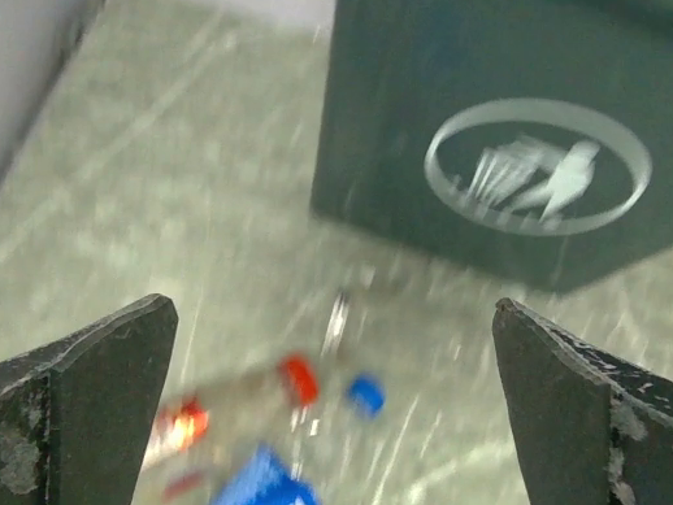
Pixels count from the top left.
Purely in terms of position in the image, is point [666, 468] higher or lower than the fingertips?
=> lower
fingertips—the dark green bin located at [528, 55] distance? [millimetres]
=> 169
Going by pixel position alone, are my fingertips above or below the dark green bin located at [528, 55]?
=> below
